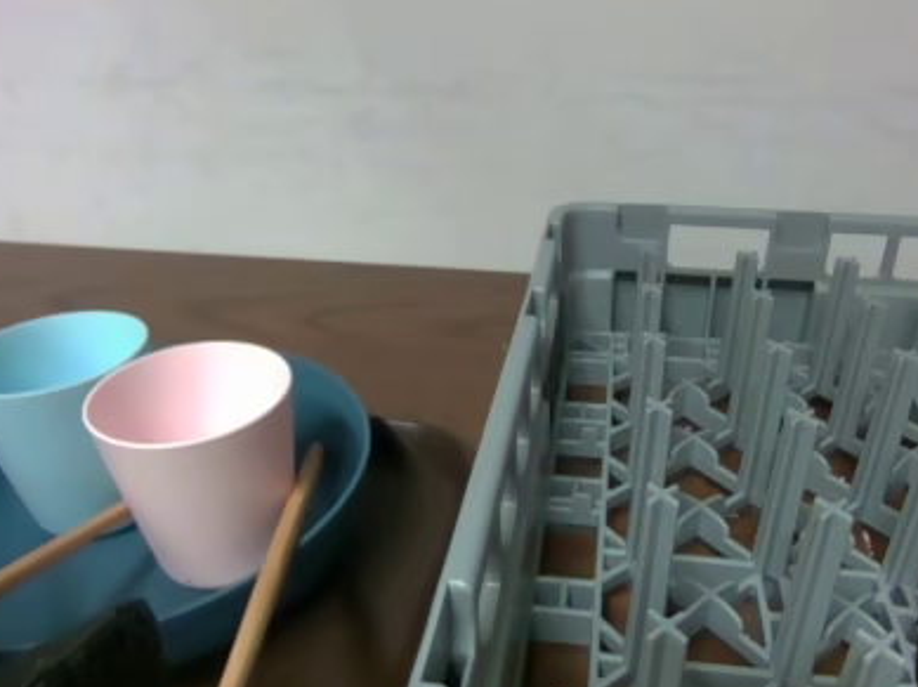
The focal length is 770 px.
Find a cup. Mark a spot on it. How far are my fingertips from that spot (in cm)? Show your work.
Where the fingertips would meet: at (522, 662), depth ≈ 9.5 cm
Cup: at (192, 409), depth ≈ 32.8 cm
Forward = object depth - fingertip depth = 32.8 - 9.5 = 23.3 cm
Right of the fingertips ≈ -14.2 cm
Down from the fingertips ≈ -2.3 cm
Straight-line distance = sqrt(forward^2 + right^2 + down^2) = sqrt(23.3^2 + (-14.2)^2 + (-2.3)^2) = 27.4 cm
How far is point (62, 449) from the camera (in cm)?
30.7
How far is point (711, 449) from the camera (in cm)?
39.5
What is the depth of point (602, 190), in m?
0.585
